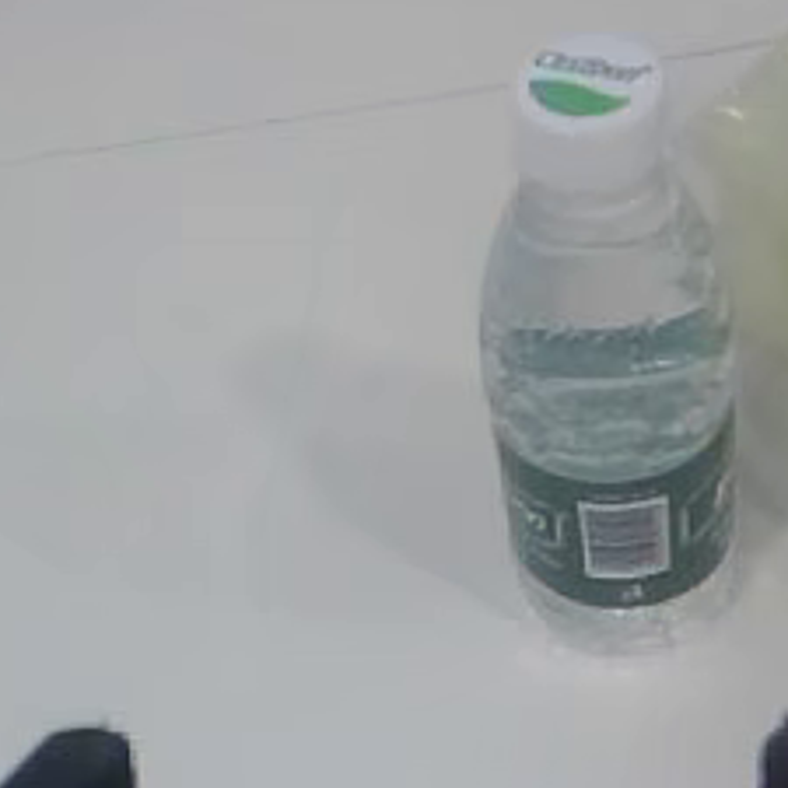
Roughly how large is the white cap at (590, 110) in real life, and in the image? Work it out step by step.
Real size: about 3.0 cm
Edge pixels: (590, 36), (590, 194)
Size in pixels = 194 - 36 = 158 px
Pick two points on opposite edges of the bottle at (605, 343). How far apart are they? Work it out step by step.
Real size: about 5.4 cm
Edge pixels: (486, 350), (731, 336)
Size in pixels = sqrt((731 - 486)^2 + (350 - 336)^2) = 245 px
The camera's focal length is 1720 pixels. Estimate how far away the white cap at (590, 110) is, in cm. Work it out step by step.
Distance = focal length * real size / size in pixels = 1720 * 3.0 / 158 = 32.7 cm
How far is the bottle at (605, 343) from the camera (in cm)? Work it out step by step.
Distance = focal length * real size / size in pixels = 1720 * 5.4 / 245 = 37.9 cm
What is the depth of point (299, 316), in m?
0.55
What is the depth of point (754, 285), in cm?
49.0
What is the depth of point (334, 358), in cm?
53.2
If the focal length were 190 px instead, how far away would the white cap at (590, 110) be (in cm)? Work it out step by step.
Distance = focal length * real size / size in pixels = 190 * 3.0 / 158 = 3.6 cm
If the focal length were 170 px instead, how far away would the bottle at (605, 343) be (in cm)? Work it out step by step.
Distance = focal length * real size / size in pixels = 170 * 5.4 / 245 = 3.7 cm
